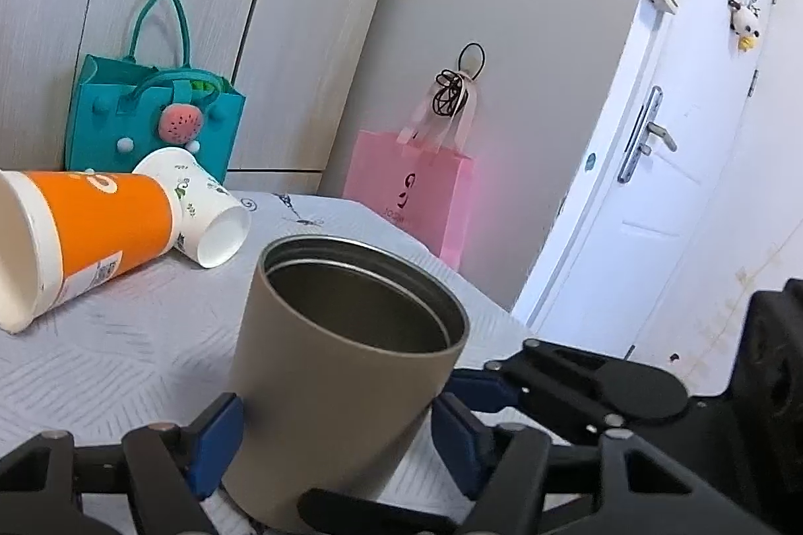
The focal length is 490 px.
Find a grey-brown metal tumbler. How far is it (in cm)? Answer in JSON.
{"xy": [307, 340], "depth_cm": 13.3}
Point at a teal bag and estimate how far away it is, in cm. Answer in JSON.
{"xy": [121, 99], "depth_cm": 68.8}
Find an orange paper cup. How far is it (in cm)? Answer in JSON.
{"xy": [39, 239], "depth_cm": 20.6}
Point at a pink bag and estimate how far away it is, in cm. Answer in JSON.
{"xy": [421, 185], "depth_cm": 101.1}
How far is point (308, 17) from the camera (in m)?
1.035
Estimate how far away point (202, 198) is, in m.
0.336
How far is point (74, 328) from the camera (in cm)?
25.1
